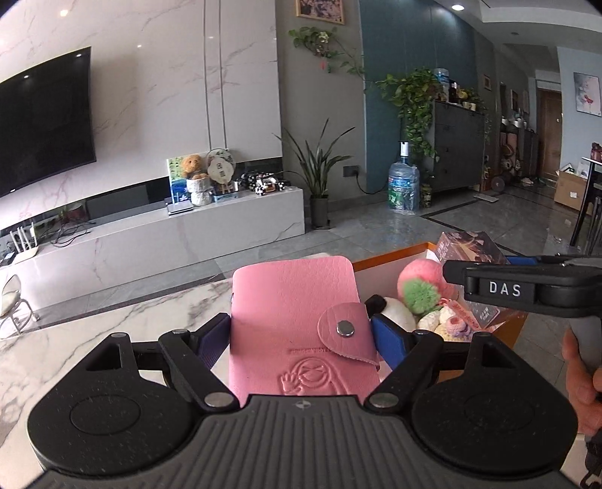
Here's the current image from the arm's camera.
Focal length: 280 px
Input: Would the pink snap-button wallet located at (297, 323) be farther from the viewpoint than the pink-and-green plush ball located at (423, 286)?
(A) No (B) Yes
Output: A
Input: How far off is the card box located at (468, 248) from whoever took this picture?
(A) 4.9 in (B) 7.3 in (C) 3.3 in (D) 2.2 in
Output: B
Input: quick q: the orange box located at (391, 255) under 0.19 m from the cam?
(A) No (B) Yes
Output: A
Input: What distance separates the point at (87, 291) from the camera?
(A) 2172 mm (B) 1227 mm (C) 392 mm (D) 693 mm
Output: B
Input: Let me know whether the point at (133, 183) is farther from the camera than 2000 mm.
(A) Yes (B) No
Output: B
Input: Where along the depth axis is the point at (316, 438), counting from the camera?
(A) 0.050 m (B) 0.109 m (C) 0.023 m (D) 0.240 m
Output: A
